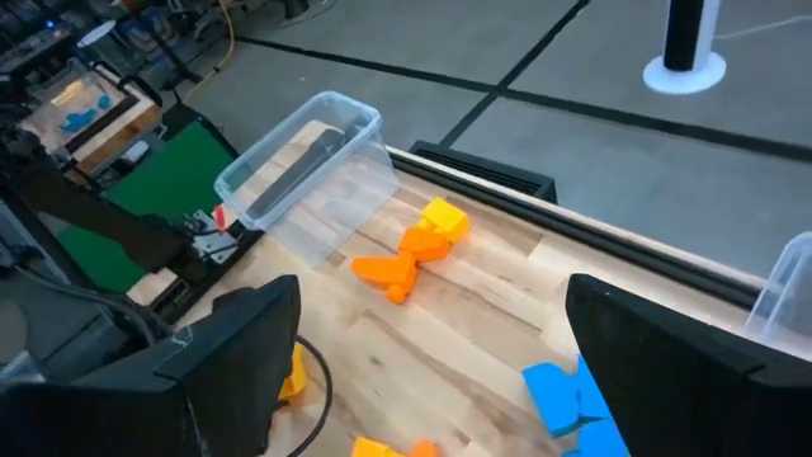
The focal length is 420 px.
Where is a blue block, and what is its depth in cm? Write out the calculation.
Position in the image: (551, 386)
Edges: (537, 405), (576, 388)
Size in the image = √((576 - 537)² + (405 - 388)²) = 43 px
Actual size ≈ 4.2 cm
Depth = focal length × actual size / size in the image = 420 × 4.2 / 43 = 41.0 cm
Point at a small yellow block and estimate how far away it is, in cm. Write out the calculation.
Position in the image: (444, 220)
Edges: (424, 209), (468, 230)
Size in the image = √((468 - 424)² + (230 - 209)²) = 49 px
Actual size ≈ 7.2 cm
Depth = focal length × actual size / size in the image = 420 × 7.2 / 49 = 61.7 cm
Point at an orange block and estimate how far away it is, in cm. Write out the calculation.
Position in the image: (424, 243)
Edges: (402, 238), (448, 253)
Size in the image = √((448 - 402)² + (253 - 238)²) = 48 px
Actual size ≈ 7.0 cm
Depth = focal length × actual size / size in the image = 420 × 7.0 / 48 = 61.2 cm
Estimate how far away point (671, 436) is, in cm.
7.3
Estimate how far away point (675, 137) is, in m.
1.60
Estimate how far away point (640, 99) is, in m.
1.78
